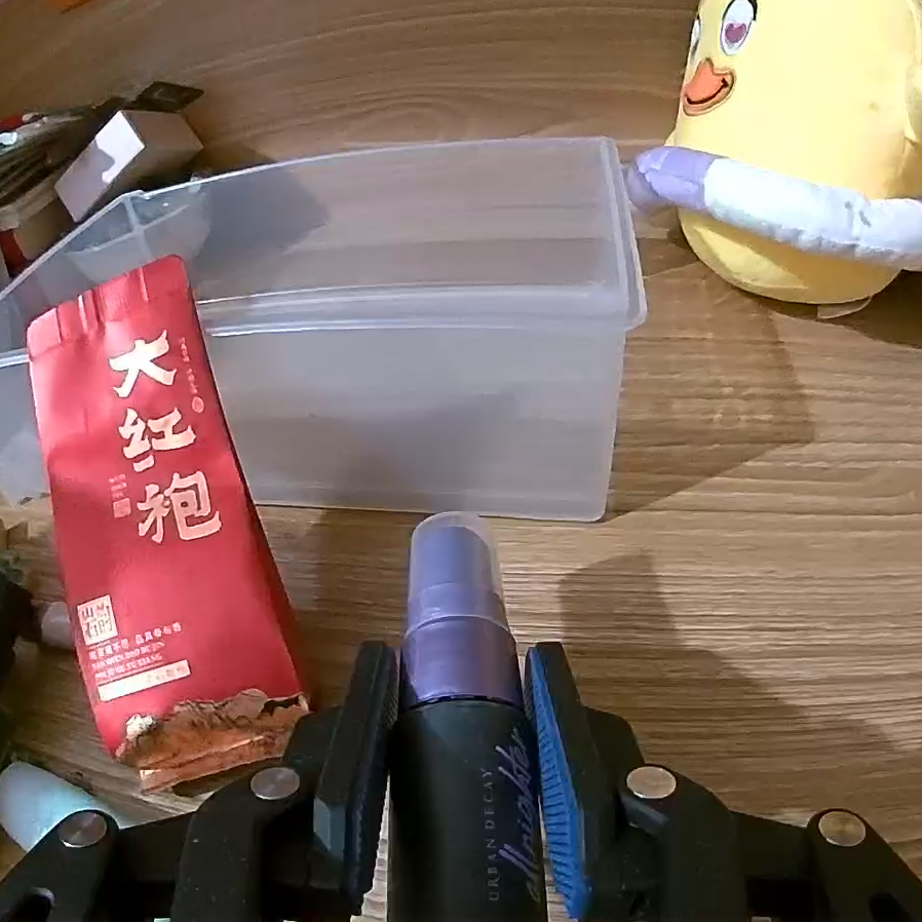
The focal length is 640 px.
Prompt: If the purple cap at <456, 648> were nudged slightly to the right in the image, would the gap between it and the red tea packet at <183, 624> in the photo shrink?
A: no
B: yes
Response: A

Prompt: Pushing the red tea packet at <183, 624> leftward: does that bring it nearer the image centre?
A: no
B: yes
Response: A

